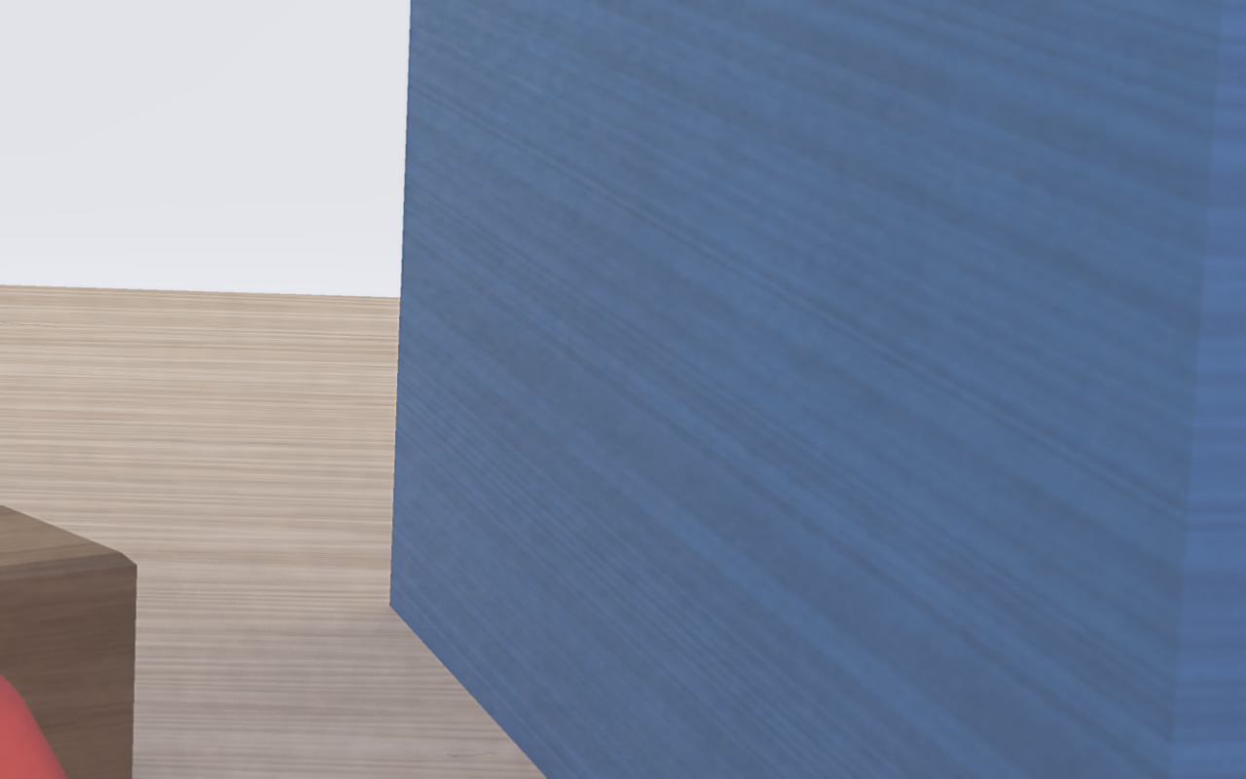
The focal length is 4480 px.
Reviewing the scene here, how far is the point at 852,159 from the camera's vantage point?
45.5 cm

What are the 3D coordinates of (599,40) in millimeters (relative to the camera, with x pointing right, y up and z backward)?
(-3, 43, -551)

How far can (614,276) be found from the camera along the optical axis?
0.544 m

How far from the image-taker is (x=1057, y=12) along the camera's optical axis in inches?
15.71

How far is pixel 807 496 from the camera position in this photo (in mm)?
471

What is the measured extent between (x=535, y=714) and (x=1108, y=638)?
20.4cm

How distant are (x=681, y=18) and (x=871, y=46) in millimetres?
69

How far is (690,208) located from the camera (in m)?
0.512

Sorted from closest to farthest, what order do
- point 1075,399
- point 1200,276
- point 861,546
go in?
point 1200,276 → point 1075,399 → point 861,546

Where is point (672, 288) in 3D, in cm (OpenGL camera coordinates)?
(0.6, 1.2, -52.0)

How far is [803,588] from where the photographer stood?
18.59 inches

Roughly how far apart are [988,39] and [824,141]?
50 millimetres

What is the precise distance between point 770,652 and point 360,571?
21.5 centimetres

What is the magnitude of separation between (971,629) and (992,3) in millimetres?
59

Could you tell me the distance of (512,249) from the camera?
1.949 feet

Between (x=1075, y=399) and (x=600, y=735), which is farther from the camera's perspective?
(x=600, y=735)

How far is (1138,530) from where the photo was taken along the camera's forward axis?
1.251ft

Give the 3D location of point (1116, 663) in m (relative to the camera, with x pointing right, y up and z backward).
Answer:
(0.043, -0.024, -0.387)

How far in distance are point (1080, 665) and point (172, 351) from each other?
0.495 meters

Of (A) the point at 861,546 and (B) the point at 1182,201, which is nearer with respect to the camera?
(B) the point at 1182,201

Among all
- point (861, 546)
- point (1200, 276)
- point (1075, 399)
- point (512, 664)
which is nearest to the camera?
point (1200, 276)

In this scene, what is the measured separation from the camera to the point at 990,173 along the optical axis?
1.365 feet
